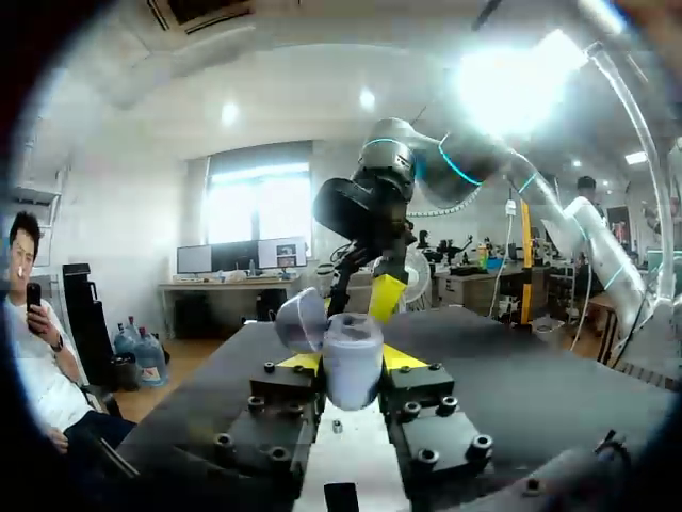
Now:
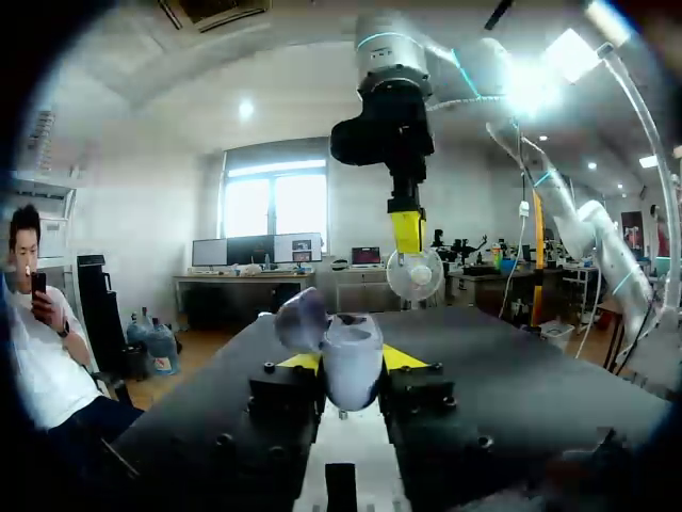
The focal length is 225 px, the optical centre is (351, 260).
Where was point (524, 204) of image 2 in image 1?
[511, 203]
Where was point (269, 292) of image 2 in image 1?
[254, 299]
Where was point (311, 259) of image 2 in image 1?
[296, 264]
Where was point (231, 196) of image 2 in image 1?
[215, 202]
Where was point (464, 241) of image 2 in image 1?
[449, 242]
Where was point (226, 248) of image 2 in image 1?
[210, 254]
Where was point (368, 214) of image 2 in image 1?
hidden
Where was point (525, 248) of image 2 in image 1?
[511, 246]
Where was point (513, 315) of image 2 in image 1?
[501, 313]
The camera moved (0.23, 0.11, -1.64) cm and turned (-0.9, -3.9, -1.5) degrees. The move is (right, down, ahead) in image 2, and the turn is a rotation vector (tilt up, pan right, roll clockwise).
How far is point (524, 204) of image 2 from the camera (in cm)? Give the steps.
Same point in image 1: (511, 203)
Lens distortion: too large to triangulate
Depth: about 76.2 cm
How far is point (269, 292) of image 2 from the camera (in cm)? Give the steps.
Same point in image 1: (254, 299)
Lens distortion: too large to triangulate
Depth: about 277.0 cm
